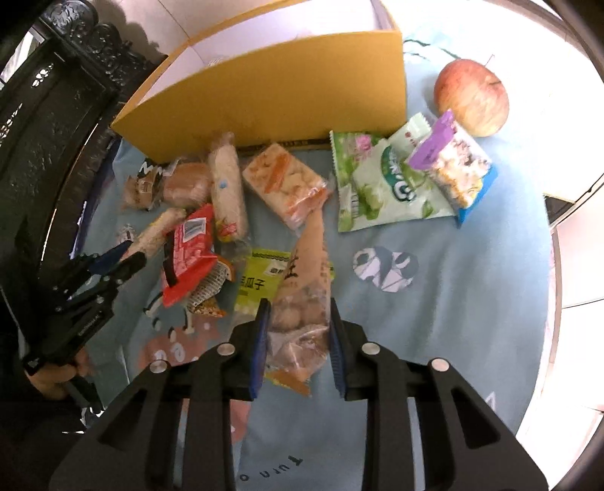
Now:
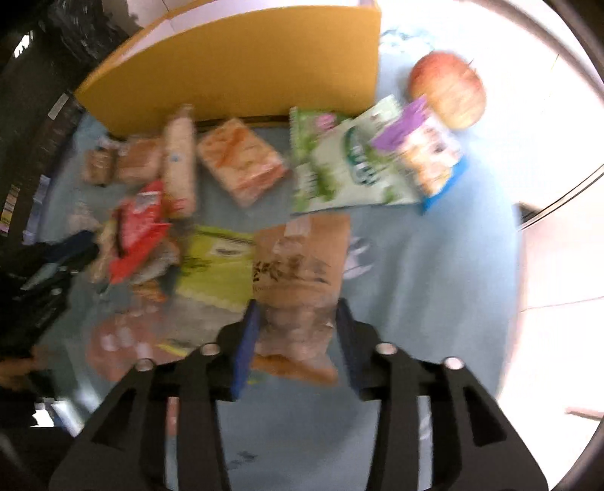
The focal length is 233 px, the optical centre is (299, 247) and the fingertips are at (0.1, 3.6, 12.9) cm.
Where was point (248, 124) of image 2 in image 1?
[289, 148]
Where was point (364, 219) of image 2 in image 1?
[406, 234]
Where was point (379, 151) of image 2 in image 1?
[415, 169]
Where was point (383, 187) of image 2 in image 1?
[421, 203]
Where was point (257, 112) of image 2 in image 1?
[295, 136]
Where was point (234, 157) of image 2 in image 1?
[280, 182]
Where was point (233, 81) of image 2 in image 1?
[271, 109]
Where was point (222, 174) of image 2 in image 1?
[270, 199]
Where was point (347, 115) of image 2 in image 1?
[381, 135]
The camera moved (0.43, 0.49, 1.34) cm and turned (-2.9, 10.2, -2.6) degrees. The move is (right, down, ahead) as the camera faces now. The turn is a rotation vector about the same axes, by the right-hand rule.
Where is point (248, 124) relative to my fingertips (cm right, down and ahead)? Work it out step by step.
Same point in image 1: (289, 148)
Lens distortion: too large to triangulate
Estimated depth ~ 19.4 cm
Right of the camera ~ -4.8 cm
Down from the camera ~ -11.6 cm
From the fingertips = (right, down, depth) - fingertips = (-4.8, -11.6, 19.4) - (0.1, 3.6, 12.9) = (-4.9, -15.2, 6.5) cm
Is that point where the fingertips would close? no
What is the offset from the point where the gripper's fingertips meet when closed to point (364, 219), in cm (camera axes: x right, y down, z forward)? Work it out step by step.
Same point in image 1: (406, 234)
Lens distortion: small
Without the rotation = (406, 234) rotated by (2.9, -10.2, 2.6) degrees = (360, 227)
Shift in y = 227 - 219 = 8 px, too small to triangulate
Estimated depth ~ 16.5 cm
Right of the camera = (x - centre x) * depth / focal length = (364 - 299) * 16.5 / 233 = 4.6 cm
Down from the camera = (y - centre y) * depth / focal length = (219 - 247) * 16.5 / 233 = -2.0 cm
From the fingertips = (right, down, depth) - fingertips = (4.6, -2.0, 16.5) - (0.1, 3.6, 12.9) = (4.5, -5.6, 3.6) cm
Is that point where the fingertips would close? no
